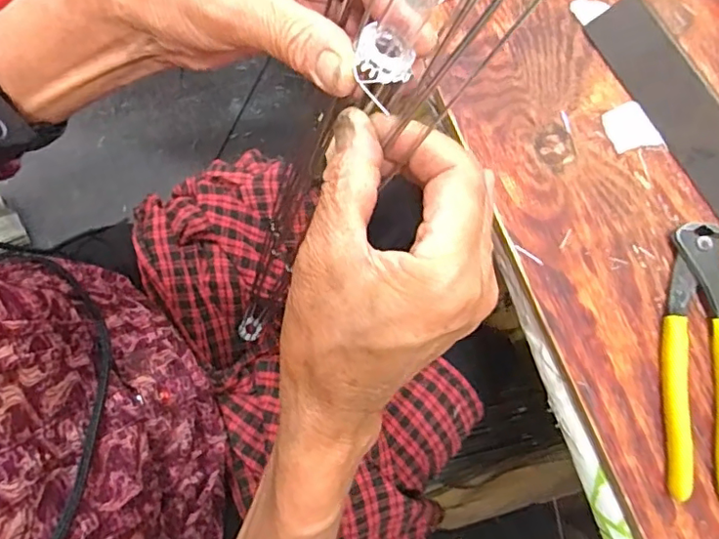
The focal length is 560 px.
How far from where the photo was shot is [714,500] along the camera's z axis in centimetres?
34.5

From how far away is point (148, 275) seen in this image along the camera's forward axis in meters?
0.49

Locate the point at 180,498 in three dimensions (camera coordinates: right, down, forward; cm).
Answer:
(-12.3, 15.7, 38.0)

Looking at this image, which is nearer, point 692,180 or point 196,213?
point 692,180

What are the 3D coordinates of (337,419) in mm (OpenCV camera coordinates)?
(-9, 59, 222)

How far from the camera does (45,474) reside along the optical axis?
9.46 inches

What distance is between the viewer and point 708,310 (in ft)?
1.20

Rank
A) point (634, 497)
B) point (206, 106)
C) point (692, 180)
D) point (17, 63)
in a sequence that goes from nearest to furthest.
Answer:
point (17, 63)
point (634, 497)
point (692, 180)
point (206, 106)

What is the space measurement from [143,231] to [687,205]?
0.44m

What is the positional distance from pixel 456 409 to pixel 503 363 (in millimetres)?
529

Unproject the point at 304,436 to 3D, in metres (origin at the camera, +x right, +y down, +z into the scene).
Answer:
(-0.022, 0.067, 0.224)

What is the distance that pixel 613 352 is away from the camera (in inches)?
14.22

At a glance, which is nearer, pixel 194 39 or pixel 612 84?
pixel 194 39

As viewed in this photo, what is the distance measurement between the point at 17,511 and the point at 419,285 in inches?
7.13

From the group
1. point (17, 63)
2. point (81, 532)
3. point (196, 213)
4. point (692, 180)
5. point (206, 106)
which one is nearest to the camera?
point (81, 532)

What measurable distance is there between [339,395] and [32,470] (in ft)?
0.45

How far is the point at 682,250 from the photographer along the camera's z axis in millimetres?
364

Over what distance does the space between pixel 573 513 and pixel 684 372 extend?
77.6 cm

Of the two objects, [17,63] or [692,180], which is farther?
[692,180]

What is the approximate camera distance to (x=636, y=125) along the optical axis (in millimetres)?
388

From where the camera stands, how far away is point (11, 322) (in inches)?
9.21

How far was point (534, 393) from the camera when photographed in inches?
39.90

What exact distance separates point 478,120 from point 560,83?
0.07 m
